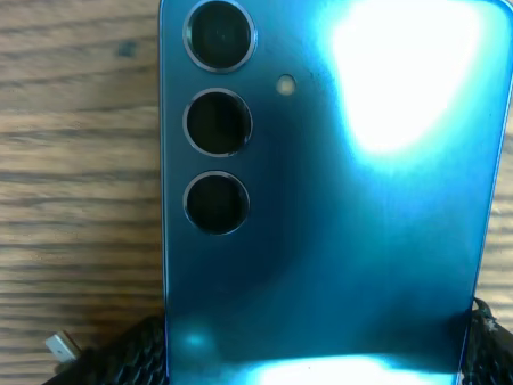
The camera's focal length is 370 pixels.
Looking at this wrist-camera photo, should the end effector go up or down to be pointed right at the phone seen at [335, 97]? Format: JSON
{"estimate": "up"}

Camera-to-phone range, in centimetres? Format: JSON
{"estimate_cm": 7.9}

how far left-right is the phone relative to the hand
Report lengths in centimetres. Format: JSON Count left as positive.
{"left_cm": -0.8}

